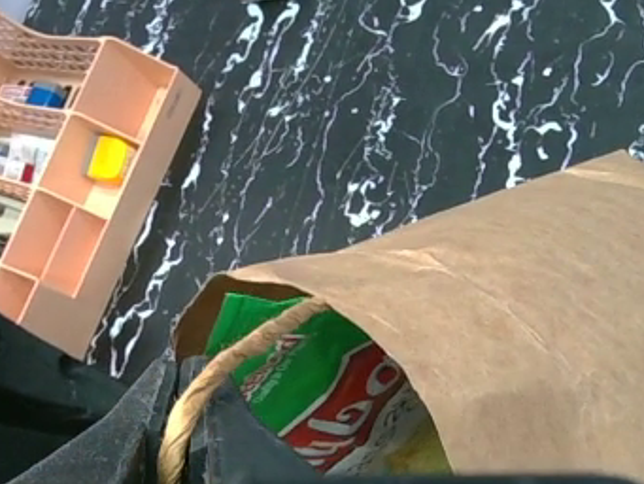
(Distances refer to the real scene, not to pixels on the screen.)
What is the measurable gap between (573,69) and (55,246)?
46.5cm

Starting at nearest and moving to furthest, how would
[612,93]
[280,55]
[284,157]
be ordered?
[612,93]
[284,157]
[280,55]

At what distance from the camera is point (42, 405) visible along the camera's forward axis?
0.681 feet

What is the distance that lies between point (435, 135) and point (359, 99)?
8.4 centimetres

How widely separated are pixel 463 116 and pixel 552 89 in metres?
0.065

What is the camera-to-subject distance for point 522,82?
1.941ft

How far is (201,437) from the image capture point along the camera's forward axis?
0.095 m

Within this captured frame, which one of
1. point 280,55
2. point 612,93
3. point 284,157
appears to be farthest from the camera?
point 280,55

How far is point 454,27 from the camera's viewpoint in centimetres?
64.0

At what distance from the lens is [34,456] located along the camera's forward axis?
20.0 cm

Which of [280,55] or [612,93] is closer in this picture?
[612,93]

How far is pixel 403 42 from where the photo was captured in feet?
2.160

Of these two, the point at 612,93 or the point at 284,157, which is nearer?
the point at 612,93

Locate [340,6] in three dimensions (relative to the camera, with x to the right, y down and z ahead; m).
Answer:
(0.015, -0.216, 0.707)

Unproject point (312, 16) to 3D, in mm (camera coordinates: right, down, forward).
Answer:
(-11, -212, 720)

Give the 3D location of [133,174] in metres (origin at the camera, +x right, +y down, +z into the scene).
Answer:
(-0.180, -0.064, 0.695)

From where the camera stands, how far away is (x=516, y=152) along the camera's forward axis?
0.570 m

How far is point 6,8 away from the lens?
969 millimetres

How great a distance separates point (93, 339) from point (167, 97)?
0.243 meters

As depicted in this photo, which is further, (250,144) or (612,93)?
(250,144)

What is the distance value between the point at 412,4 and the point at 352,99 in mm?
97

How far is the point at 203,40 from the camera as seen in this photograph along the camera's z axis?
779mm

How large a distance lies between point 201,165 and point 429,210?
240 mm
